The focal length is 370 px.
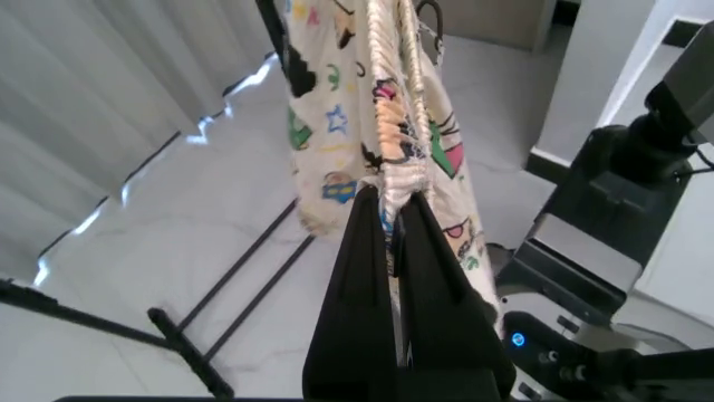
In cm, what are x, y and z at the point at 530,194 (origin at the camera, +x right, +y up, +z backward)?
(54.4, 2.8, -113.4)

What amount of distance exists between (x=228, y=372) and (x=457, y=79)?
132.1 cm

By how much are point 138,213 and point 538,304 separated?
1.413 metres

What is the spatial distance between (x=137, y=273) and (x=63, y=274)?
30.7 centimetres

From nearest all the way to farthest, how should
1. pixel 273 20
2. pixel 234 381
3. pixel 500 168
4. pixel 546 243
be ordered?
1. pixel 546 243
2. pixel 273 20
3. pixel 234 381
4. pixel 500 168

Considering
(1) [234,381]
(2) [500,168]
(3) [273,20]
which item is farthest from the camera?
(2) [500,168]

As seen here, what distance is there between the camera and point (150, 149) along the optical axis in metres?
1.483

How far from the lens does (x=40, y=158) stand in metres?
1.161

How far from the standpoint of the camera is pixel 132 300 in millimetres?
1196

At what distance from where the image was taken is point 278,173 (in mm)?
1381

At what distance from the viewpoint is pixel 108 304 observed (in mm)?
1203

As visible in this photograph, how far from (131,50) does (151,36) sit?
0.095 metres

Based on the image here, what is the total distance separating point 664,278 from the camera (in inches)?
36.66

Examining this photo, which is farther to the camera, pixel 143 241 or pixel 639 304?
pixel 143 241

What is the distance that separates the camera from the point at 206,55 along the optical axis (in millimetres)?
1481

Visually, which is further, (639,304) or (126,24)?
(126,24)

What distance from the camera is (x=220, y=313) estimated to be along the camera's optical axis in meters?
1.115

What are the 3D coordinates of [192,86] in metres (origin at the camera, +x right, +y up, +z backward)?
(-0.669, 0.480, -1.476)

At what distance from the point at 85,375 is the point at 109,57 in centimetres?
101.0

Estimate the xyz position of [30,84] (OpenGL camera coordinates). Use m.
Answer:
(-0.966, 0.355, -1.064)

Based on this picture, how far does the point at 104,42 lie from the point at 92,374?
1035mm

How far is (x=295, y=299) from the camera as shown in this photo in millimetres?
1092

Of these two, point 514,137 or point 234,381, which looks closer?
point 234,381
